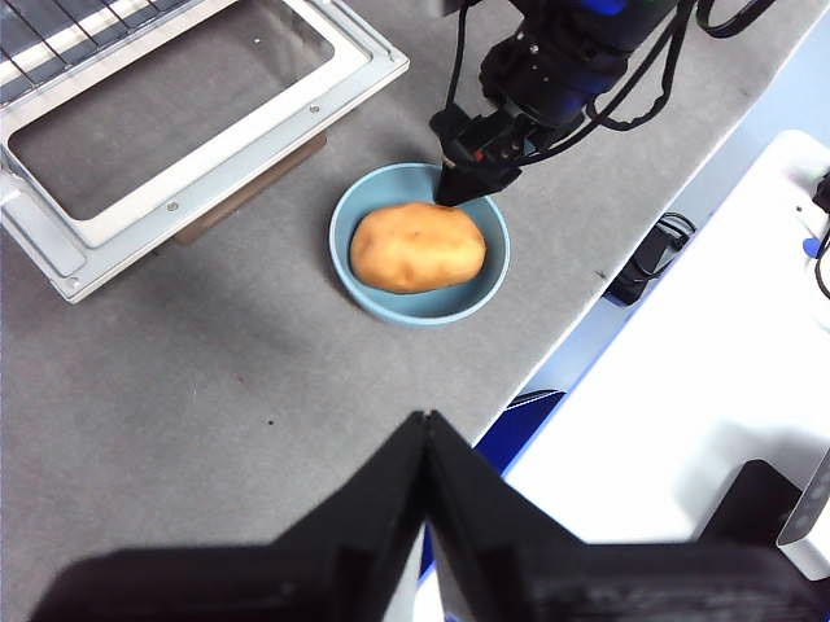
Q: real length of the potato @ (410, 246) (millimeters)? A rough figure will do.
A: around 92 mm
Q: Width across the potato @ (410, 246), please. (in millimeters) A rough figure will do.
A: around 61 mm
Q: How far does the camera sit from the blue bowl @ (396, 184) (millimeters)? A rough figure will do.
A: around 421 mm
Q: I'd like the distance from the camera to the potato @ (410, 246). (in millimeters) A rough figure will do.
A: around 389 mm
